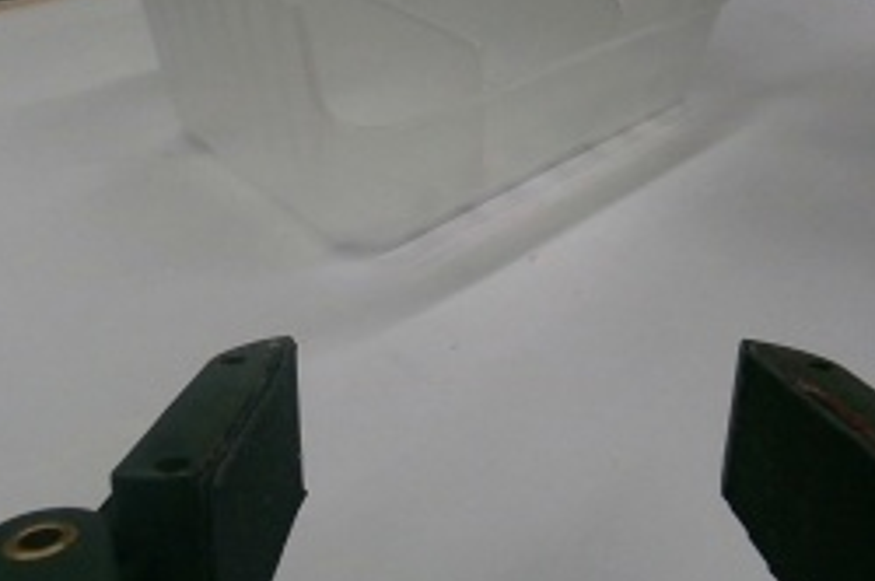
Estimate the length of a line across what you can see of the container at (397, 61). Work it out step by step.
Real size ≈ 22.5 cm
Opposite edges: (169, 89), (684, 89)
Size in pixels = 684 - 169 = 515 px
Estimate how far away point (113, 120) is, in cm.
32.1
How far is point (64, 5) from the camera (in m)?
0.406
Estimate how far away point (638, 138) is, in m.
0.336
